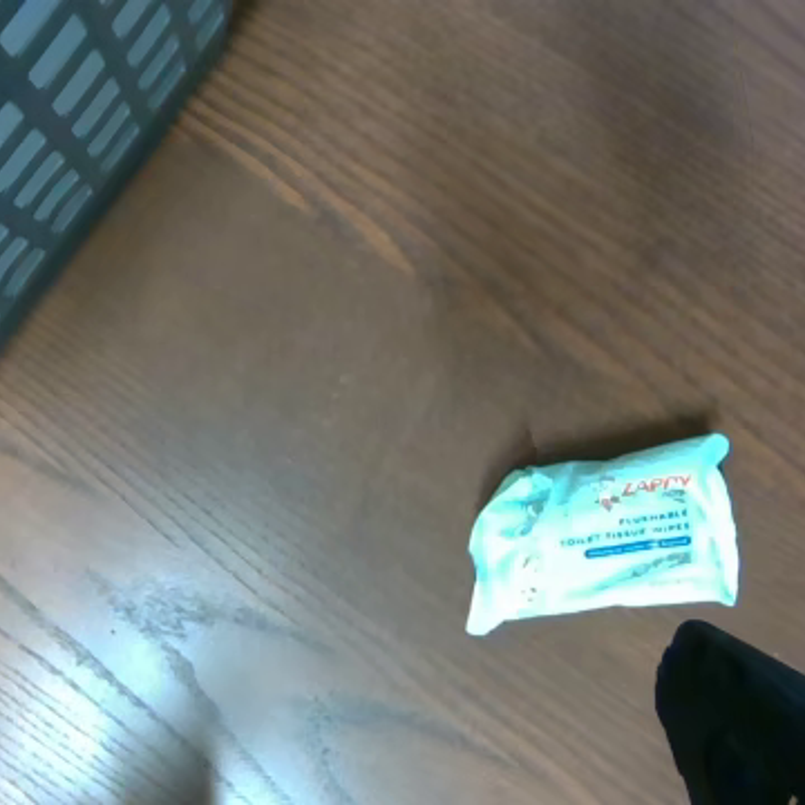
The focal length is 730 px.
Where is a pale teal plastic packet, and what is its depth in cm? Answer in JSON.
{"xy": [600, 533], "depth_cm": 33.7}
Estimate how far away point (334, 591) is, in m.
0.37
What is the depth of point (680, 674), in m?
0.09
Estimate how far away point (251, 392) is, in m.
0.37
